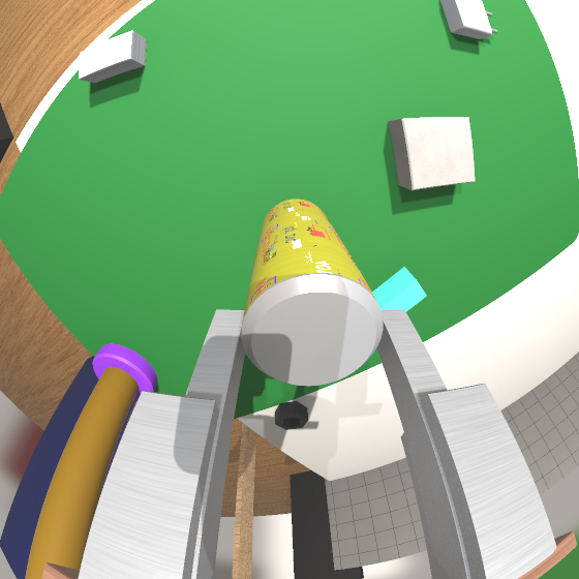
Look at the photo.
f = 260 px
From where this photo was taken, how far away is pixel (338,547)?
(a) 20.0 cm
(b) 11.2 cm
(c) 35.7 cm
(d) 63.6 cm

(c) 35.7 cm

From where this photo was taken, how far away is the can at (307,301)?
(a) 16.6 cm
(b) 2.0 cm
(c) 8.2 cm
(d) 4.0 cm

(c) 8.2 cm

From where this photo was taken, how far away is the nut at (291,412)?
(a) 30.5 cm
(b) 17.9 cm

(a) 30.5 cm

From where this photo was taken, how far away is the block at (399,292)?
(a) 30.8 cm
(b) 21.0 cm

(b) 21.0 cm

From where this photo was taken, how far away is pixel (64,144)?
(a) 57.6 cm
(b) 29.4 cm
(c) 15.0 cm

(c) 15.0 cm

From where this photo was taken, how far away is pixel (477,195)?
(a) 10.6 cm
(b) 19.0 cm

(b) 19.0 cm

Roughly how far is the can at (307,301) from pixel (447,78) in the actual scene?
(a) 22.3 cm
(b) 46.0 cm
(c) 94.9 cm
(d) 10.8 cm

(a) 22.3 cm

